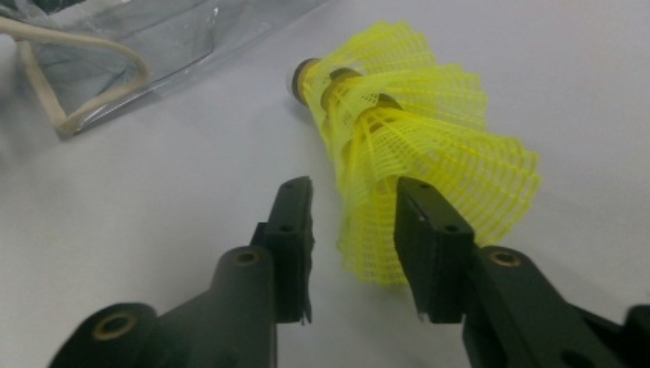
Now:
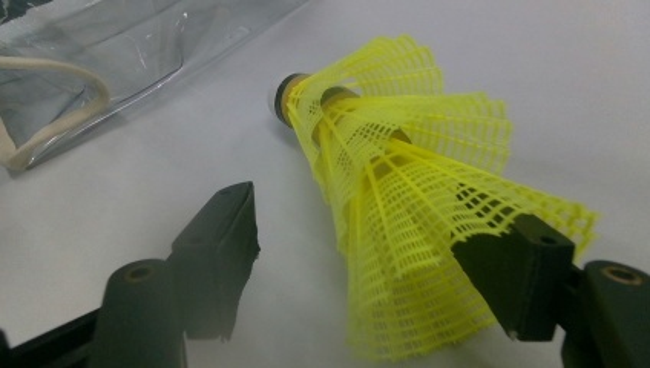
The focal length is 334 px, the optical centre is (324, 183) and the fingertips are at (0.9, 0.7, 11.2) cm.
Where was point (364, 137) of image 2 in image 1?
[363, 98]
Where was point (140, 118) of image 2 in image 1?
[172, 96]
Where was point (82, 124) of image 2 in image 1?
[123, 99]
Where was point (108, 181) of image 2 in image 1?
[143, 147]
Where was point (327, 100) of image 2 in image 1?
[336, 78]
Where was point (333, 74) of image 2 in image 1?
[342, 57]
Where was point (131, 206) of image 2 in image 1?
[163, 167]
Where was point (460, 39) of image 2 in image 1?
[463, 35]
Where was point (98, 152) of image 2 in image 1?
[136, 123]
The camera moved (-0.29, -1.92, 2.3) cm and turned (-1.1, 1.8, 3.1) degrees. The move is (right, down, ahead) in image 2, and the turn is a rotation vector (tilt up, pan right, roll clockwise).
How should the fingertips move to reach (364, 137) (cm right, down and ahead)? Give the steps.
Match in image 1: (363, 98)
Lens distortion: small
Without the rotation = (363, 98) rotated by (1.1, -1.8, -3.1) degrees = (348, 90)
Parallax in y = 90 - 137 = -47 px
Pixels from centre = 90 - 183 = -93 px
Depth = (focal length · move down - pixels from centre · move ahead) / parallax = (334 · (-1.92) - (-93) · 2.3) / (-47) = (-641.28 - (-213.9)) / (-47) = -427.38 / (-47) = 9.1 cm
Right of the camera = (x - centre x) · depth / focal length = (364 - 324) · 9.1 / 334 = 1.1 cm
Down from the camera = (y - centre y) · depth / focal length = (137 - 183) · 9.1 / 334 = -1.3 cm
From the fingertips = (right, down, depth) - fingertips = (1.1, -1.3, 9.1) - (0.9, 0.7, 11.2) = (0.2, -2.0, -2.1) cm
Between the fingers? no
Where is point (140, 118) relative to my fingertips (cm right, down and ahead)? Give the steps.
Match in image 1: (172, 96)
Lens distortion: small
Without the rotation = (172, 96) rotated by (1.1, -1.8, -3.1) degrees = (154, 97)
Parallax in y = 97 - 118 = -21 px
Pixels from centre = 97 - 183 = -86 px
Depth = (focal length · move down - pixels from centre · move ahead) / parallax = (334 · (-1.92) - (-86) · 2.3) / (-21) = (-641.28 - (-197.8)) / (-21) = -443.48 / (-21) = 21.1 cm
Right of the camera = (x - centre x) · depth / focal length = (140 - 324) · 21.1 / 334 = -11.6 cm
Down from the camera = (y - centre y) · depth / focal length = (118 - 183) · 21.1 / 334 = -4.1 cm
From the fingertips = (right, down, depth) - fingertips = (-11.6, -4.1, 21.1) - (0.9, 0.7, 11.2) = (-12.5, -4.8, 9.9) cm
Between the fingers? no
